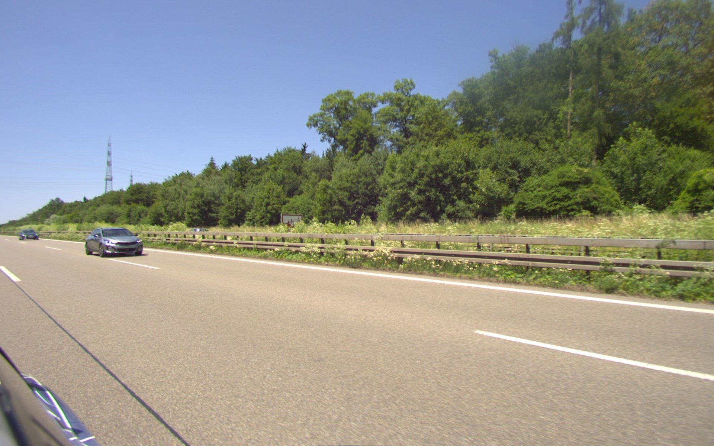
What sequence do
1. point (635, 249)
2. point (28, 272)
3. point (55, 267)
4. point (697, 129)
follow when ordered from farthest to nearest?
point (697, 129)
point (55, 267)
point (28, 272)
point (635, 249)

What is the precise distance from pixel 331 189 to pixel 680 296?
51.6 m

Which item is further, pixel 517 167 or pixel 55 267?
pixel 517 167

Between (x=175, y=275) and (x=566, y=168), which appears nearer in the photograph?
(x=175, y=275)

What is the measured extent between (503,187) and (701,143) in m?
21.1

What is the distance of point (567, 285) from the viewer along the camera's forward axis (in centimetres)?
838

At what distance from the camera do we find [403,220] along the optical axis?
146ft

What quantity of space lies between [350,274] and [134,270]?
7916 mm

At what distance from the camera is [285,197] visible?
6689 centimetres

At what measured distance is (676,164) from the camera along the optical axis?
111 ft

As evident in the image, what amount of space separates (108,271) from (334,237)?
793 centimetres

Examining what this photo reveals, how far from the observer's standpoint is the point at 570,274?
852 centimetres

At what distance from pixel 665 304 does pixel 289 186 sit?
64280 millimetres

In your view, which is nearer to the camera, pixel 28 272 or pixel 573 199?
pixel 28 272

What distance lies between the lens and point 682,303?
669 centimetres

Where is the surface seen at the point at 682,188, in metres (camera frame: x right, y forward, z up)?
(28.65, 32.05, 2.77)

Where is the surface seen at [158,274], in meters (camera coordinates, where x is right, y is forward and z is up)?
(-6.14, 11.81, -1.64)

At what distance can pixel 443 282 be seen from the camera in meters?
9.44

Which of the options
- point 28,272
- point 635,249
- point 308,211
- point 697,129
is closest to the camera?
point 635,249

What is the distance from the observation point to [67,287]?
30.6 ft

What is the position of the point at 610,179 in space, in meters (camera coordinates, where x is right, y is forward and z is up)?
(26.06, 37.29, 4.11)

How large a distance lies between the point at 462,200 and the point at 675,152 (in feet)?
73.1

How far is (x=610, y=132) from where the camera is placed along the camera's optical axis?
150 feet
